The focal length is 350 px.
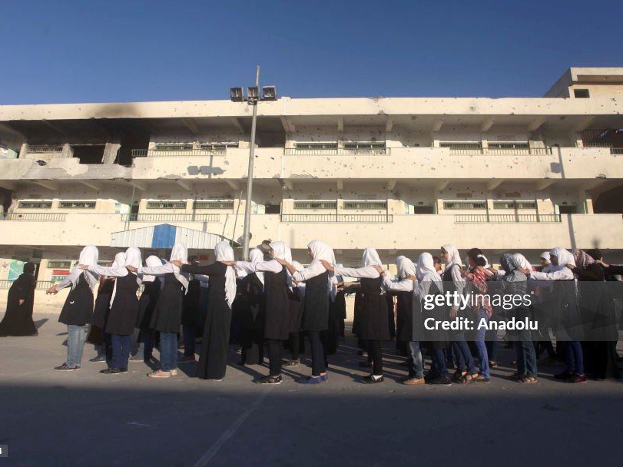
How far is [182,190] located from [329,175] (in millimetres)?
8143

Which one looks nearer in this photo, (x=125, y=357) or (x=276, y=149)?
(x=125, y=357)

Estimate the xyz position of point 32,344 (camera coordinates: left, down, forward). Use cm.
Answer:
(575, 230, 777)

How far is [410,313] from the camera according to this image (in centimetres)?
461

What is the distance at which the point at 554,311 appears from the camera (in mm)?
4800

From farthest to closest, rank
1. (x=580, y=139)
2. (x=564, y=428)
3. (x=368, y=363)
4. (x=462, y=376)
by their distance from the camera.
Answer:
(x=580, y=139), (x=368, y=363), (x=462, y=376), (x=564, y=428)

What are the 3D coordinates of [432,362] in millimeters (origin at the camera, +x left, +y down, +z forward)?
(-1620, 1718, 4601)

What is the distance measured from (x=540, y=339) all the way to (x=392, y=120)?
48.4ft

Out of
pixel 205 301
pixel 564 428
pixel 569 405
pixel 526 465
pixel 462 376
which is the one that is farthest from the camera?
pixel 205 301

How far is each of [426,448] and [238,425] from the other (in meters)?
1.52

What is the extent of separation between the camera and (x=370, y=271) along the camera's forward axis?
4.79 meters

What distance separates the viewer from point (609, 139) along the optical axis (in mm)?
18708

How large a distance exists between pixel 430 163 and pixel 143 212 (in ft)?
49.6

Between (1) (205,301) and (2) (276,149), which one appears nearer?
(1) (205,301)

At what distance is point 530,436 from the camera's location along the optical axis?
2.62 meters

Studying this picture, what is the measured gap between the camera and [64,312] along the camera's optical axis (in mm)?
5242

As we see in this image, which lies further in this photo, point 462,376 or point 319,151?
point 319,151

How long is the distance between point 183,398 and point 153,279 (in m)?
2.61

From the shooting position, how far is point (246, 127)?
1929 centimetres

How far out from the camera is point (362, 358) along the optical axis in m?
6.74

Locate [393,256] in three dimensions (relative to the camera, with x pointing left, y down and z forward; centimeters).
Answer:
(-416, 113, 1752)

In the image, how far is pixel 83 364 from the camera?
5805 millimetres

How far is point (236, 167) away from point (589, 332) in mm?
15691
